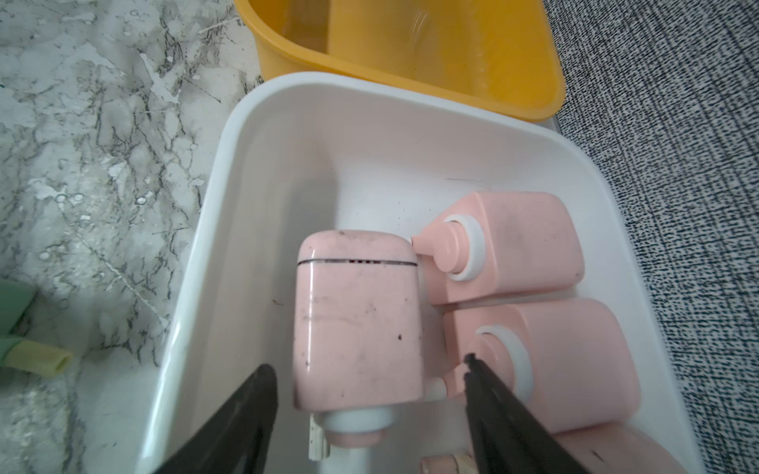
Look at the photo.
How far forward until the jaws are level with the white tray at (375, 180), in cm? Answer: Around 12.7 centimetres
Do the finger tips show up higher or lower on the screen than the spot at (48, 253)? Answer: Lower
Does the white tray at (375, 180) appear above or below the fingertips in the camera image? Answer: Above
